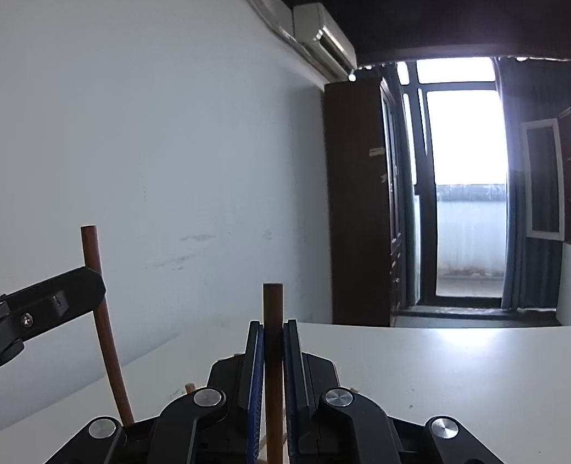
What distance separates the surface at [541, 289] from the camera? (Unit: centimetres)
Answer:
223.7 centimetres.
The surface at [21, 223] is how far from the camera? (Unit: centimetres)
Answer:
55.8 centimetres.
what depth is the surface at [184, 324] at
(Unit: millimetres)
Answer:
1009 millimetres.
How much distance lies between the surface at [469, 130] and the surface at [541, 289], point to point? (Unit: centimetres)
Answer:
153.7 centimetres.
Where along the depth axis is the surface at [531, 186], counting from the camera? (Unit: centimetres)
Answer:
223.0 centimetres.
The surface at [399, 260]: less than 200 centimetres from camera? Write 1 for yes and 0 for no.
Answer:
0
